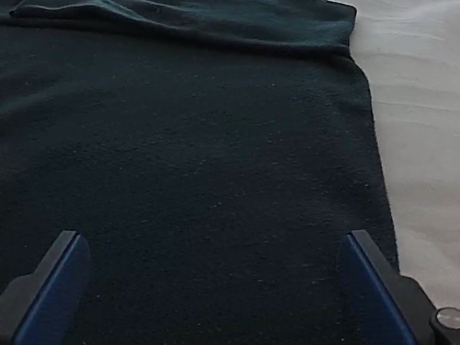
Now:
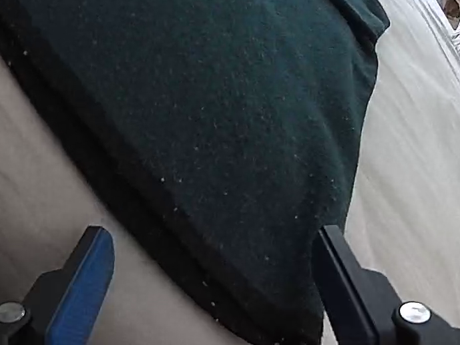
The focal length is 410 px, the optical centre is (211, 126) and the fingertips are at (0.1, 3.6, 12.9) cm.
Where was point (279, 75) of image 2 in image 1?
[259, 215]
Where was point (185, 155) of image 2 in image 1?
out of view
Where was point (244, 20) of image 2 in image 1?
[197, 195]
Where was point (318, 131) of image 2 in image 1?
[331, 228]
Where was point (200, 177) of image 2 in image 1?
out of view
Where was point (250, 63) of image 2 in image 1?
[222, 239]
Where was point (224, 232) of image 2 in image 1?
out of view
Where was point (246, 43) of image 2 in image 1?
[208, 219]
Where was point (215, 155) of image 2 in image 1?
out of view
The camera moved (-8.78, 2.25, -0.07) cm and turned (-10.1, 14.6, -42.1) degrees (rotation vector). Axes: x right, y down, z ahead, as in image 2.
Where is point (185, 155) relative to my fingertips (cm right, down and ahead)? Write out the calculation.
In image 1: out of view, so can't triangulate
Depth ≈ 13.6 cm
Right of the camera = (x − centre x) × depth / focal length = (185 − 211) × 13.6 / 410 = -0.9 cm
Down from the camera = (y − centre y) × depth / focal length = (155 − 126) × 13.6 / 410 = 1.0 cm
From the fingertips = (right, down, depth) − fingertips = (-0.9, 1.0, 13.6) − (0.1, 3.6, 12.9) = (-1.0, -2.6, 0.7) cm
Between the fingers? no
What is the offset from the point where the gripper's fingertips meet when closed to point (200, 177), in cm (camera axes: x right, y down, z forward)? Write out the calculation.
In image 1: out of view, so can't triangulate
Depth ≈ 13.6 cm
Right of the camera = (x − centre x) × depth / focal length = (200 − 211) × 13.6 / 410 = -0.4 cm
Down from the camera = (y − centre y) × depth / focal length = (177 − 126) × 13.6 / 410 = 1.7 cm
From the fingertips = (right, down, depth) − fingertips = (-0.4, 1.7, 13.6) − (0.1, 3.6, 12.9) = (-0.5, -1.9, 0.7) cm
Between the fingers? maybe
